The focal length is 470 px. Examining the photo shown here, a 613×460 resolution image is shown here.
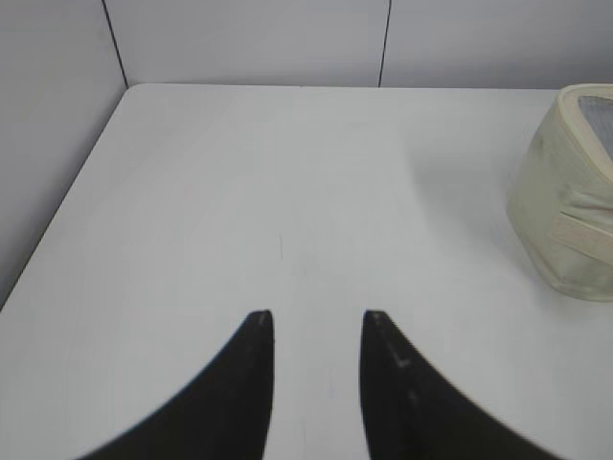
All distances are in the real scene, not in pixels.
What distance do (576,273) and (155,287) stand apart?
0.367m

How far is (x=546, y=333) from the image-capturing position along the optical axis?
394mm

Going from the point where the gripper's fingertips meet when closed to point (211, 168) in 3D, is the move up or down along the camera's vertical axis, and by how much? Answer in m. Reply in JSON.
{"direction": "up", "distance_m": 0.088}

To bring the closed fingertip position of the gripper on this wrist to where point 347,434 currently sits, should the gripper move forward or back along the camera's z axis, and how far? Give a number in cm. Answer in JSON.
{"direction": "forward", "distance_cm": 21.8}

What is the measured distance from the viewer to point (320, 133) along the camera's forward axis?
587 millimetres

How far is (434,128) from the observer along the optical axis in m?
0.594

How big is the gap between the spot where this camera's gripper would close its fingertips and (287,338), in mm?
278

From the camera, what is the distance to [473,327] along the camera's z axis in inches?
15.65

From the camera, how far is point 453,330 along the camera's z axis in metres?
0.395

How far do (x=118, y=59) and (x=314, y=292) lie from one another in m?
0.493

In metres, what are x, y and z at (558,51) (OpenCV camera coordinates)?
(0.375, -0.242, 0.706)

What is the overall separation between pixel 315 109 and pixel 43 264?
36.5cm

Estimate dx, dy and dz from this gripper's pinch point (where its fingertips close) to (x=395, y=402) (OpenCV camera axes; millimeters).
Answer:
(12, -3, -39)

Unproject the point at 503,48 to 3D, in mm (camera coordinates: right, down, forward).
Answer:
(290, -245, 701)

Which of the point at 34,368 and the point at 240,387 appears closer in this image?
the point at 240,387

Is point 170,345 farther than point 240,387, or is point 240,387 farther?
point 170,345

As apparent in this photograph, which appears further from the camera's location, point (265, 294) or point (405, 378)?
point (265, 294)

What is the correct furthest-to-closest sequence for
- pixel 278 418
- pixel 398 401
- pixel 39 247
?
1. pixel 39 247
2. pixel 278 418
3. pixel 398 401

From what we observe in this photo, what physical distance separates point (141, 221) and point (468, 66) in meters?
0.529

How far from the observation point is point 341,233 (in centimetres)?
47.0

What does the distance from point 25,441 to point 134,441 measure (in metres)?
0.345

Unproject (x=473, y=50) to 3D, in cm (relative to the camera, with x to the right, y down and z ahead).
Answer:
(24.6, -24.2, 70.0)

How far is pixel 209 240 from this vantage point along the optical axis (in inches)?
18.30

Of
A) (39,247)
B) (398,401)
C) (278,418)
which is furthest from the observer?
(39,247)

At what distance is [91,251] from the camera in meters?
0.456

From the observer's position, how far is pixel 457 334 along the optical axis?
1.288 feet

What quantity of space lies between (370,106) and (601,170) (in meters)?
0.332
